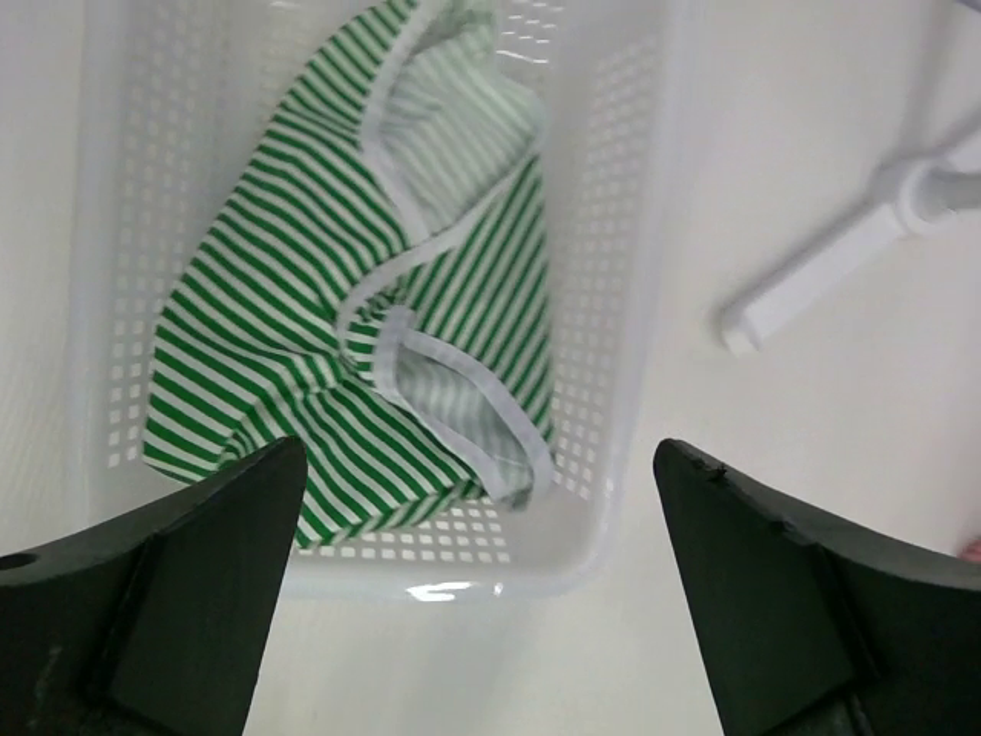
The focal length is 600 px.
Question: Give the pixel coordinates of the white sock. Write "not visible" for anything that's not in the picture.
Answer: not visible

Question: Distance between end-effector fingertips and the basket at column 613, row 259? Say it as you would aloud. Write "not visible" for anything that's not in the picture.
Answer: One hundred ninety-nine millimetres.

